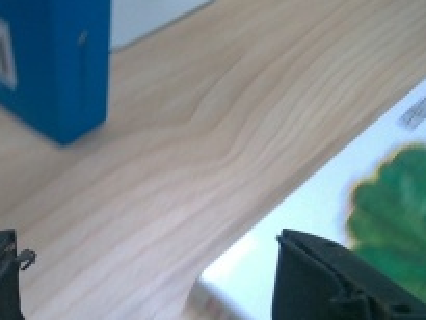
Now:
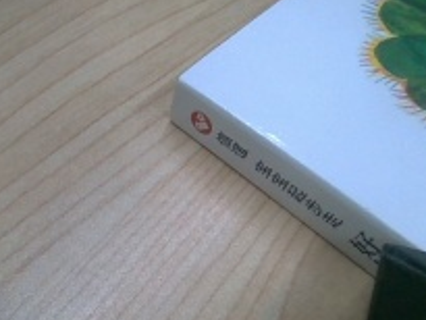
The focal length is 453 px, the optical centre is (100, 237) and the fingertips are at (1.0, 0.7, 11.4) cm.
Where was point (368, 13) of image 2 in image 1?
[338, 226]
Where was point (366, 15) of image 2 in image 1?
[338, 224]
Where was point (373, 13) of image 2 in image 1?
[341, 226]
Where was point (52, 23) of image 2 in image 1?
[95, 204]
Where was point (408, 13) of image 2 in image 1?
[370, 223]
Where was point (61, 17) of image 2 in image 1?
[102, 199]
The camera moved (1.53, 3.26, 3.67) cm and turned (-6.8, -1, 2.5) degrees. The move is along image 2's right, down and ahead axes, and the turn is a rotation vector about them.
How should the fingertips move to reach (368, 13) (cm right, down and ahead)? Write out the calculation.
Same point in image 1: (338, 226)
Lens distortion: small
Without the rotation = (338, 226) rotated by (6.8, 1, -2.5) degrees = (349, 161)
Shift in y = 161 - 13 = 148 px
Pixels from centre = 161 - 237 = -76 px
Depth = (focal length * move down - pixels from centre * move ahead) / shift = (453 * 3.26 - (-76) * 3.67) / 148 = (1476.78 - (-278.92)) / 148 = 1755.7 / 148 = 11.9 cm
Right of the camera = (x - centre x) * depth / focal length = (368 - 100) * 11.9 / 453 = 7.0 cm
Down from the camera = (y - centre y) * depth / focal length = (13 - 237) * 11.9 / 453 = -5.9 cm
From the fingertips = (right, down, depth) - fingertips = (7.0, -5.9, 11.9) - (1.0, 0.7, 11.4) = (6.0, -6.6, 0.5) cm
Would the fingertips close on that exact spot? no
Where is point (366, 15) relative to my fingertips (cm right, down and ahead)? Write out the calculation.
Same point in image 1: (338, 224)
Lens distortion: small
Without the rotation = (338, 224) rotated by (6.8, 1, -2.5) degrees = (349, 159)
Shift in y = 159 - 15 = 144 px
Pixels from centre = 159 - 237 = -78 px
Depth = (focal length * move down - pixels from centre * move ahead) / shift = (453 * 3.26 - (-78) * 3.67) / 144 = (1476.78 - (-286.26)) / 144 = 1763.04 / 144 = 12.2 cm
Right of the camera = (x - centre x) * depth / focal length = (366 - 100) * 12.2 / 453 = 7.2 cm
Down from the camera = (y - centre y) * depth / focal length = (15 - 237) * 12.2 / 453 = -6.0 cm
From the fingertips = (right, down, depth) - fingertips = (7.2, -6.0, 12.2) - (1.0, 0.7, 11.4) = (6.2, -6.7, 0.8) cm
Would the fingertips close on that exact spot? no
